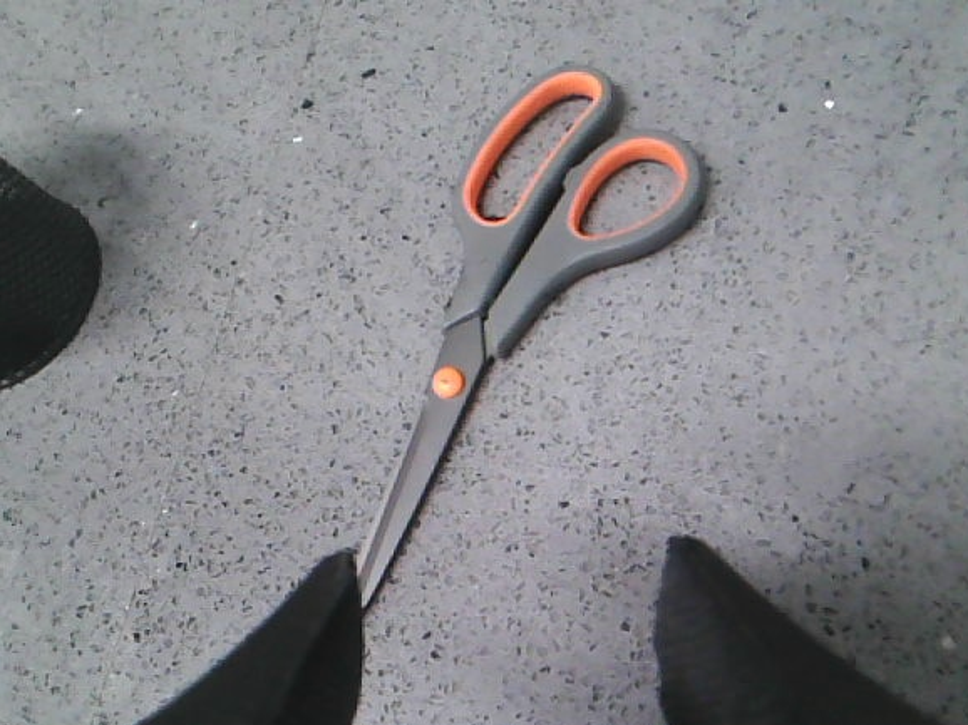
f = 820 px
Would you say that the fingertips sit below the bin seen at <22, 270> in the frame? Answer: yes
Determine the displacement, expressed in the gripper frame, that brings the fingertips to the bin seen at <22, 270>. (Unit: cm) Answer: left 17.1, then up 0.6, then forward 19.1
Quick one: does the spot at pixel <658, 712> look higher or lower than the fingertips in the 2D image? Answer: lower
